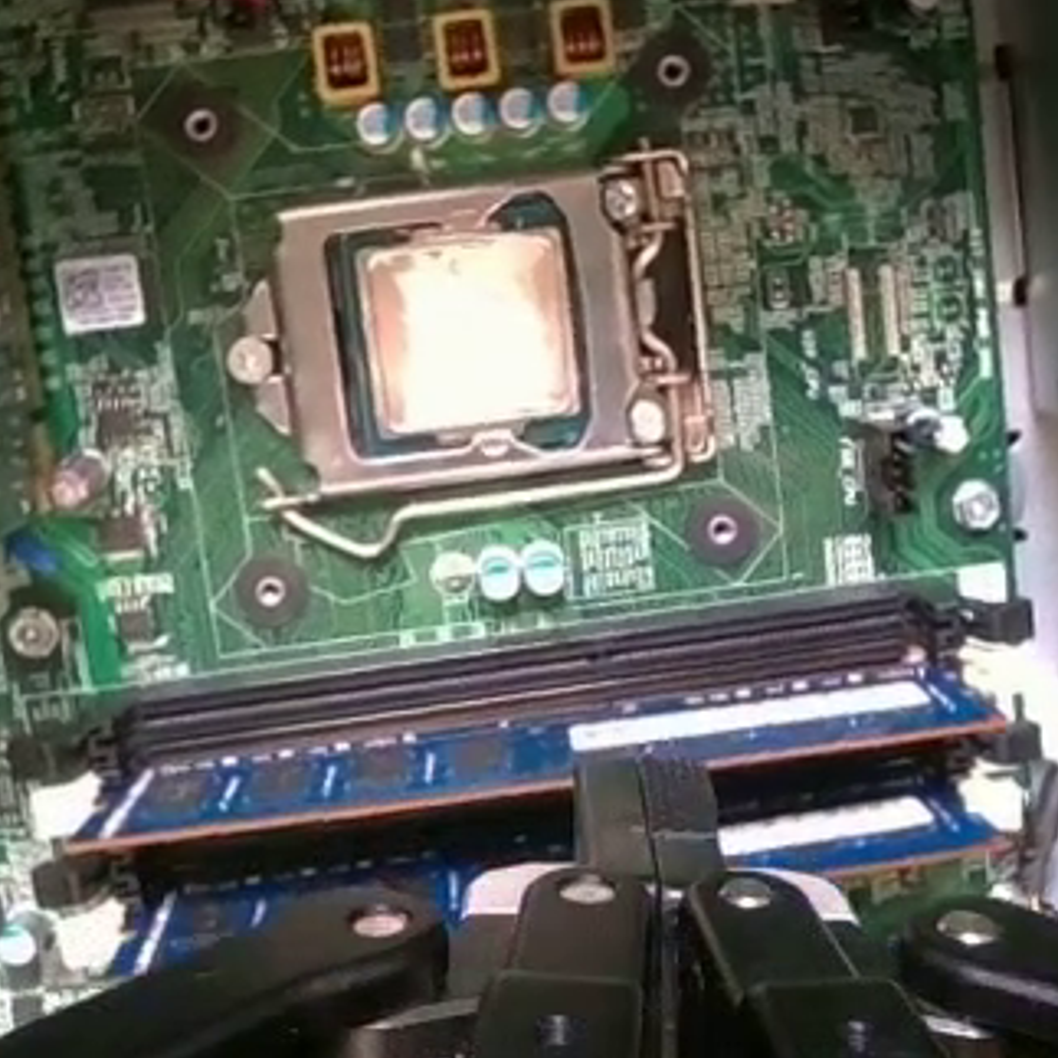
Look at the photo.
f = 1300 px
Measured end to end, the CPU socket at (486, 342) is approximately 3 in.
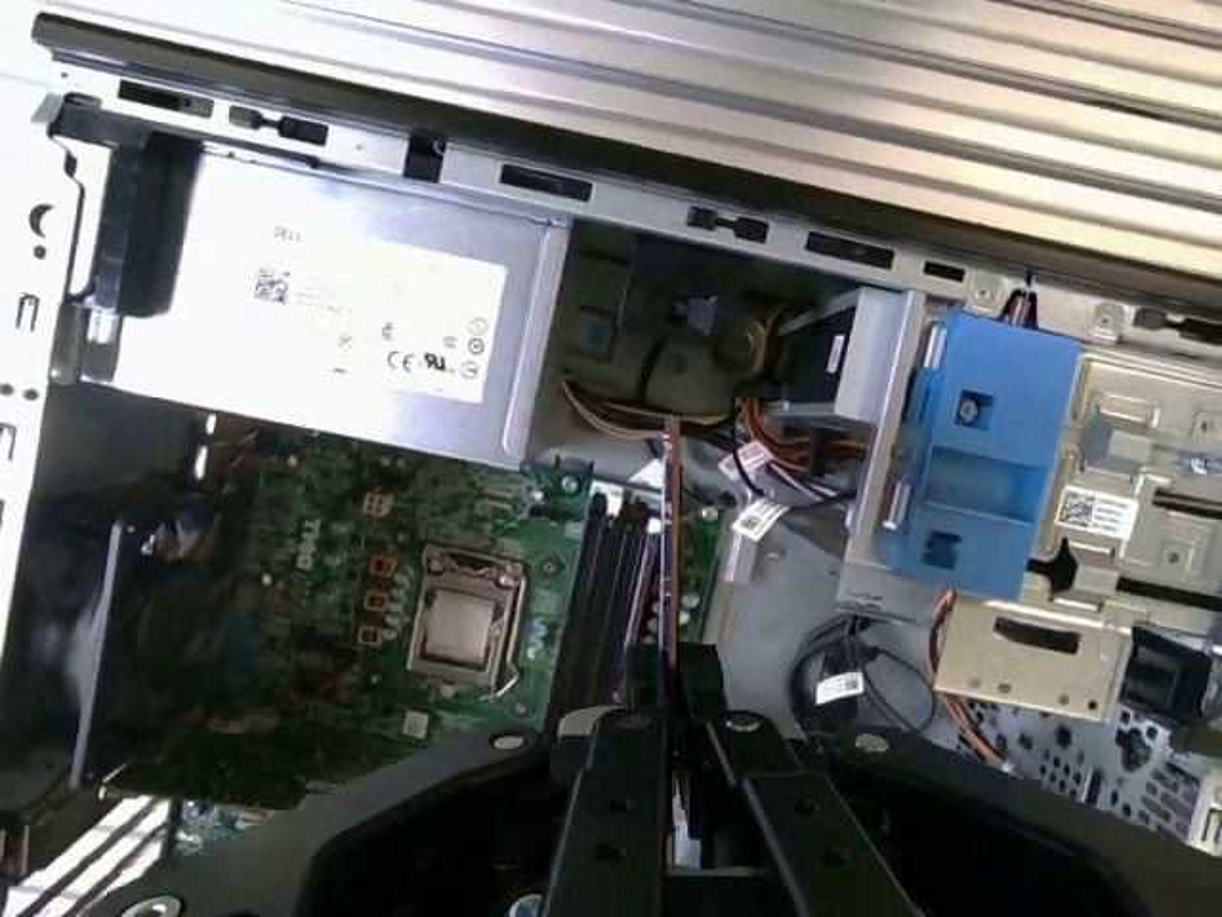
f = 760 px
Measured end to end, the blue drive bracket at (986, 411) is approximately 3 in.
